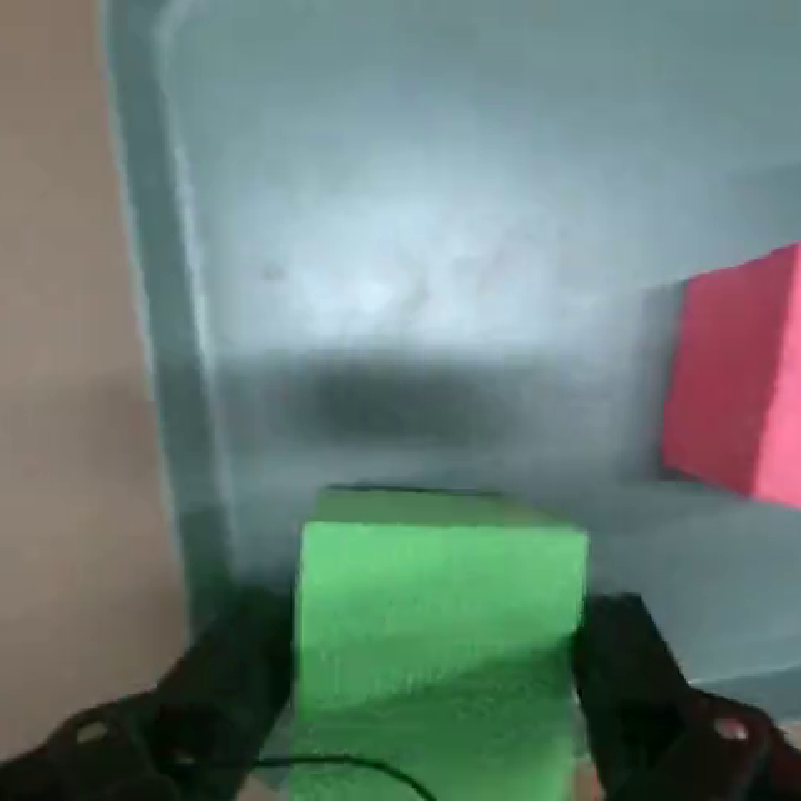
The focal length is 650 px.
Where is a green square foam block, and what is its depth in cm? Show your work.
Pixel: (438, 599)
Edges: (296, 637), (567, 654)
Apparent span = √((567 - 296)² + (654 - 637)²) = 272 px
Physical span ≈ 5.2 cm
Distance = focal length × physical span / apparent span = 650 × 5.2 / 272 = 12.4 cm
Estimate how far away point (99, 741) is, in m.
0.087
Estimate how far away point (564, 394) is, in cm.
20.3
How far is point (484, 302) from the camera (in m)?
0.198
